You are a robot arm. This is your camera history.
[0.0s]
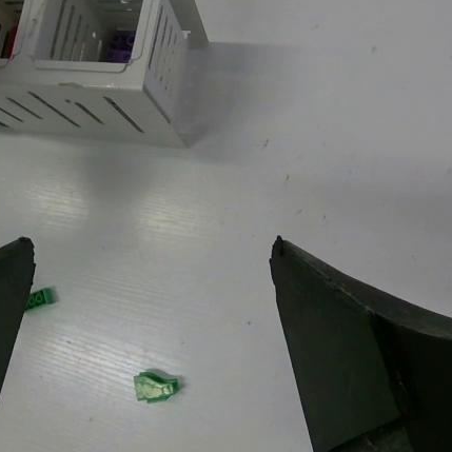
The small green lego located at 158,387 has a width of 21 mm.
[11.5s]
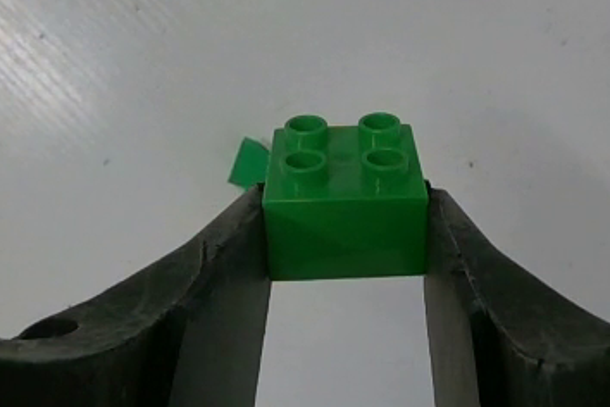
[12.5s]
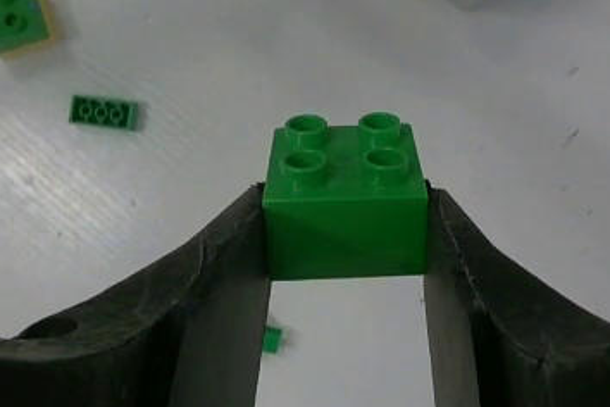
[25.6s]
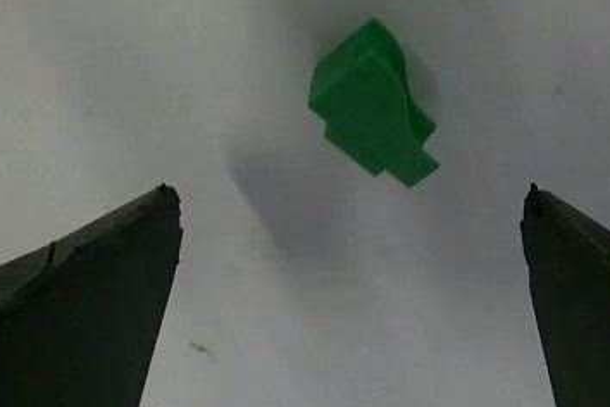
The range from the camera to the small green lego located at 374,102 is 141 mm.
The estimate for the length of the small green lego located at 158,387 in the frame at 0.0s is 36 mm.
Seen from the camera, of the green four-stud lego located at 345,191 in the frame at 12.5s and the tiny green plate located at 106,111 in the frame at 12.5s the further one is the tiny green plate.
